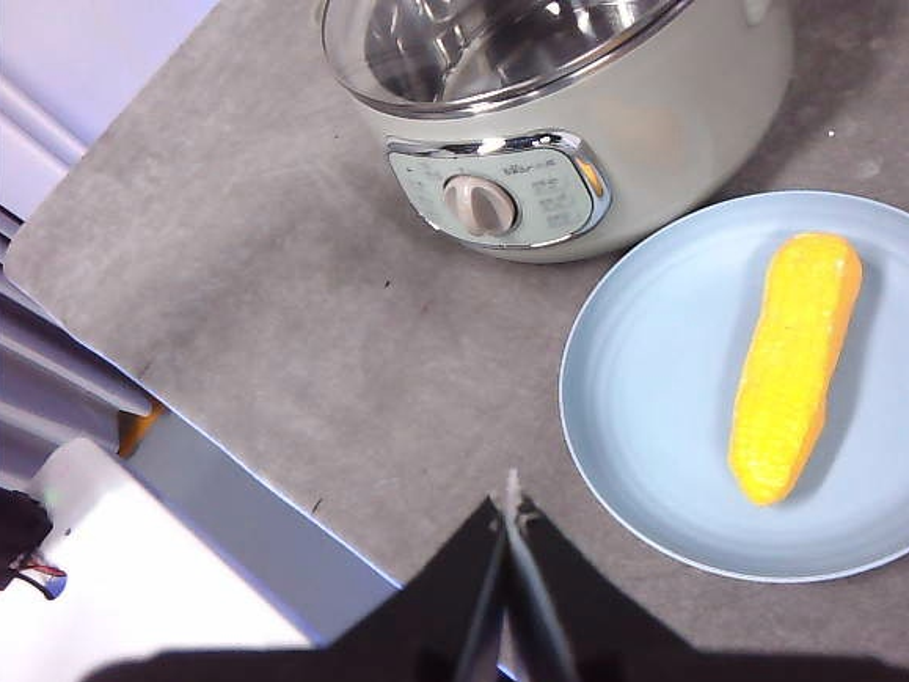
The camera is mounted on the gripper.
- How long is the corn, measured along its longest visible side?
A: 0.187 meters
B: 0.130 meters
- B
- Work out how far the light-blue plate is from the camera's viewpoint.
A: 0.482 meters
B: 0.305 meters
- B
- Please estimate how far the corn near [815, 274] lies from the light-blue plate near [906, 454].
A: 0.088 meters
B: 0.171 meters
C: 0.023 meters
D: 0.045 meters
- A
